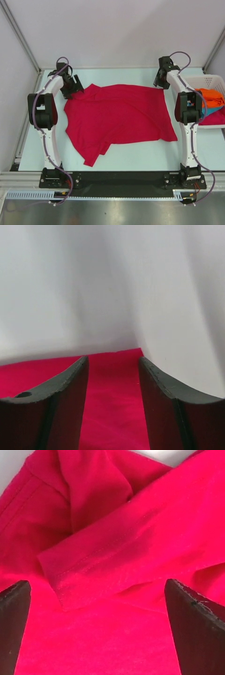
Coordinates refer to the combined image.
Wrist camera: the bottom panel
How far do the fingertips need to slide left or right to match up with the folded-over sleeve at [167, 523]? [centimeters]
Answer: Right 4.5 cm.
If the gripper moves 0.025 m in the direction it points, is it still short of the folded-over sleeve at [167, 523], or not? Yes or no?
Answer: Yes.
